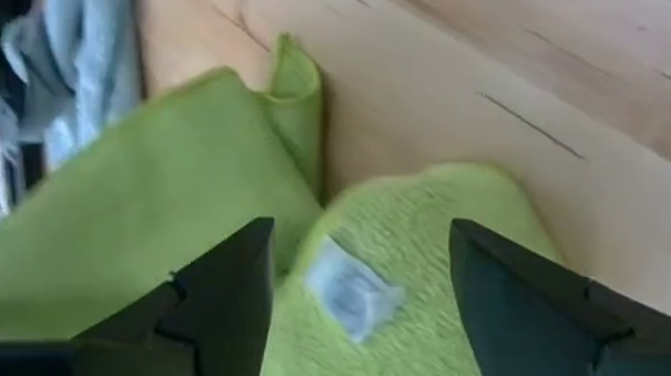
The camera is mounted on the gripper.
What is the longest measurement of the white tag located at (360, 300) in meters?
about 0.027 meters

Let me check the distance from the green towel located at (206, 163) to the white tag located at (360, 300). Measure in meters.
about 0.080 meters

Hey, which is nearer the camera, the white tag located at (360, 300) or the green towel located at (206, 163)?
the white tag

